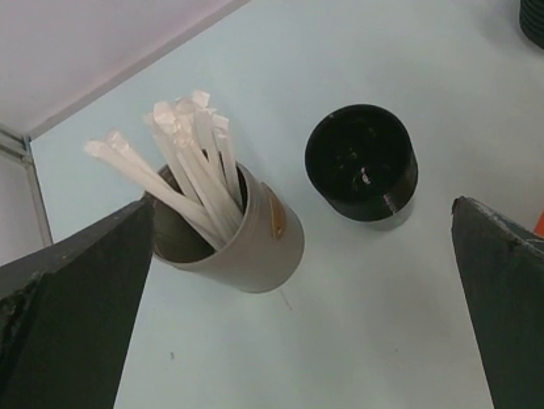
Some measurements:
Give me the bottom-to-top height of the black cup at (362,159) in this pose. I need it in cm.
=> 13.7 cm.
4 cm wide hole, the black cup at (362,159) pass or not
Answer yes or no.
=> No.
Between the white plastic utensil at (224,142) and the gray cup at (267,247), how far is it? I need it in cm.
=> 11.4 cm.
